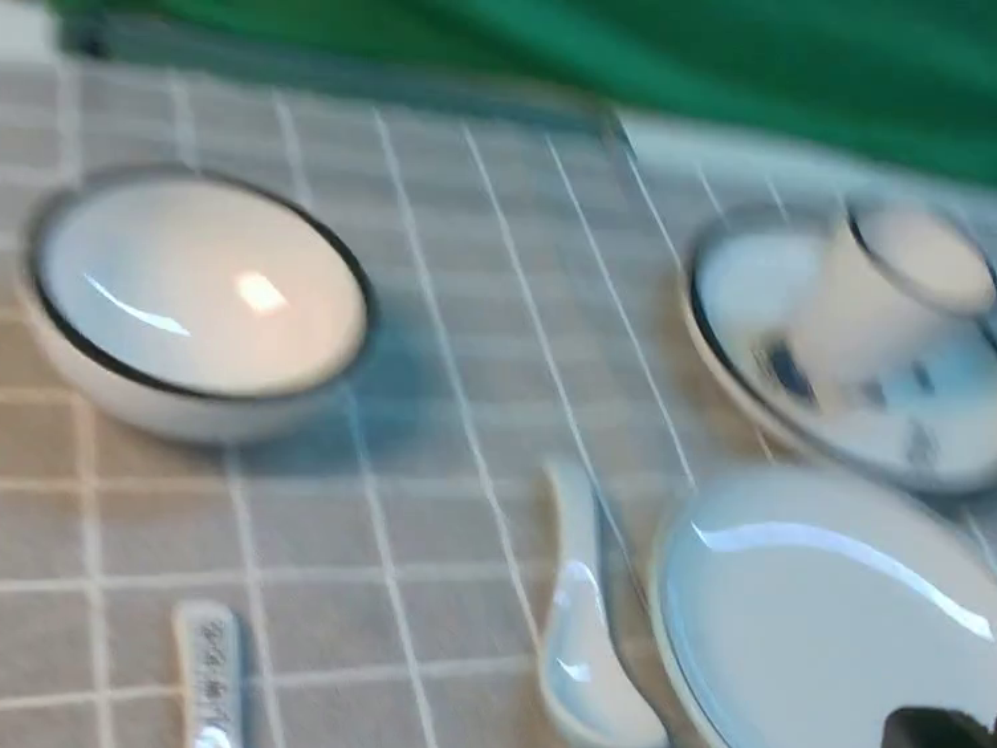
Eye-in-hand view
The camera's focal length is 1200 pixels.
Measured from the camera, the bowl near (195, 289) is 17.1 inches away.
The z-distance from the camera to the plate near (837, 618) is 18.6 inches.
In reality, the bowl near (195, 289) is 4.3 inches wide.
